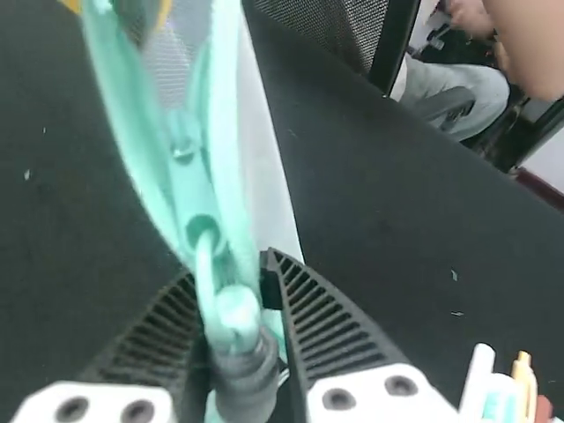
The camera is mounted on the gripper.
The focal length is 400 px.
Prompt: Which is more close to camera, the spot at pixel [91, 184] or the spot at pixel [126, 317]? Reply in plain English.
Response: I'd say the spot at pixel [126, 317].

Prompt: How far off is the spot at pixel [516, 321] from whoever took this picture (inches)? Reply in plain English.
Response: Maybe 12.2 inches.

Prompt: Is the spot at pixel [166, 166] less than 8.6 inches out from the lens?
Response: yes

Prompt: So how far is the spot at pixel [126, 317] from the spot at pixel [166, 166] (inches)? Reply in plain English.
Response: Roughly 6.4 inches.

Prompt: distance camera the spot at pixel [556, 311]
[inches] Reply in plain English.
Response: Maybe 12.8 inches.

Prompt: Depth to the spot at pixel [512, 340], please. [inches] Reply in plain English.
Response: 11.7 inches from the camera.

